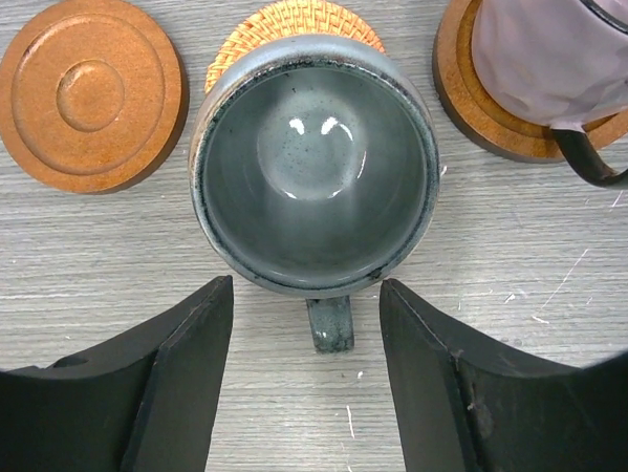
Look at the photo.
[request] Camera distance of the bare brown coaster at pixel x=90, y=91? [inches] Answer in a sentence.
[reply] Seen from the camera, the bare brown coaster at pixel x=90, y=91 lies at a depth of 9.1 inches.
[request] Estimate how far from the lens point x=220, y=167 is. [inches] Tell me briefly.
[reply] The distance between the lens and point x=220, y=167 is 5.4 inches.
[request] depth from camera for the grey-green cup at pixel x=315, y=175
[inches] Answer in a sentence.
[reply] From the lens, the grey-green cup at pixel x=315, y=175 is about 6.3 inches away.
[request] How far away from the viewer does the mauve cup at pixel x=553, y=55 sit? [inches] Answer in a sentence.
[reply] In camera coordinates, the mauve cup at pixel x=553, y=55 has a depth of 5.7 inches.
[request] Is point x=445, y=369 more distant from the camera than 1 inch?
[reply] yes
[request] How far does the camera sit from the woven orange coaster at pixel x=296, y=18? [inches] Answer in a sentence.
[reply] The woven orange coaster at pixel x=296, y=18 lies at roughly 8.6 inches from the camera.
